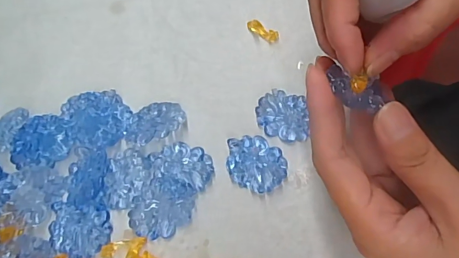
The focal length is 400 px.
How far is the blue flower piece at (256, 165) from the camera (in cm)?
23.0
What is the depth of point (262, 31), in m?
0.27
